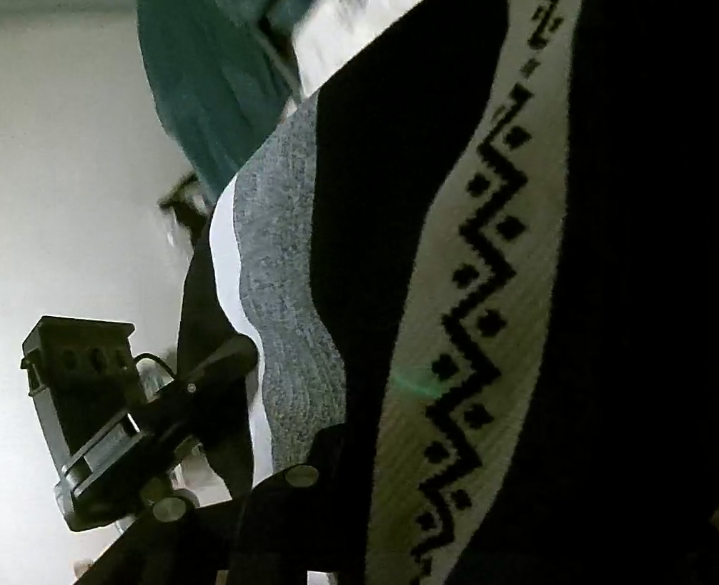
| camera depth of the spot at x=94, y=219 | 173 cm |
| viewer distance to the spot at x=156, y=312 | 192 cm |
| the spot at x=106, y=298 observed depth | 179 cm |
| measured depth of the spot at x=133, y=118 | 176 cm |
| the spot at x=124, y=293 range from camera | 183 cm |
| depth reading for the spot at x=171, y=291 | 195 cm |
| the spot at x=154, y=329 distance from viewpoint | 192 cm |
| spatial distance the spot at x=154, y=329 to the spot at x=124, y=293 | 22 cm |
